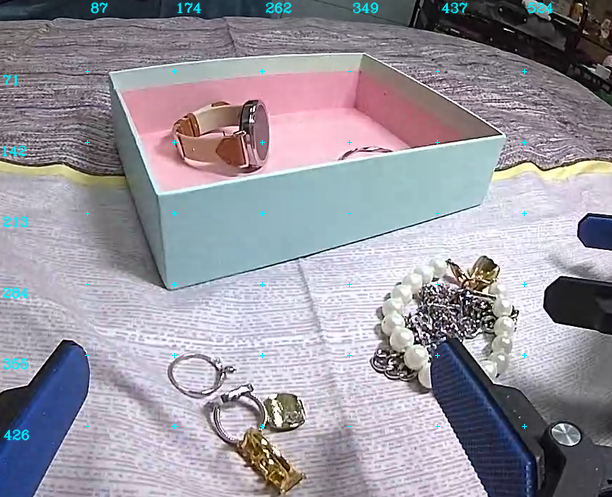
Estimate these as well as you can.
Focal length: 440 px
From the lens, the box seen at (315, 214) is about 19.0 centimeters away.
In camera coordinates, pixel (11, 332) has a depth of 13.2 centimeters.
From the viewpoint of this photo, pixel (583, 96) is 55.3 centimeters away.
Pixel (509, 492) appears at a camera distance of 6.8 centimeters.
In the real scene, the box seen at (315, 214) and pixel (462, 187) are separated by 9.9 centimeters, point to point.
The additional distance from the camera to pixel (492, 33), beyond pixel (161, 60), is 44.2 centimeters.
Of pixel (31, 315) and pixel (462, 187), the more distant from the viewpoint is pixel (462, 187).
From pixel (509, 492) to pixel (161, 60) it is 42.3 centimeters.
